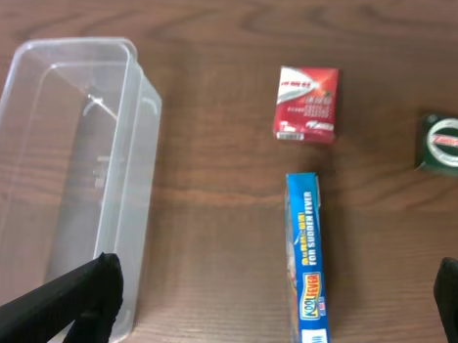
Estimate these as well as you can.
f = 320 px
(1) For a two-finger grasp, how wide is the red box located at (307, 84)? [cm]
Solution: Around 6.8 centimeters across.
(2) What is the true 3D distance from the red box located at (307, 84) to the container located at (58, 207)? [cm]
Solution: Approximately 33.8 centimeters.
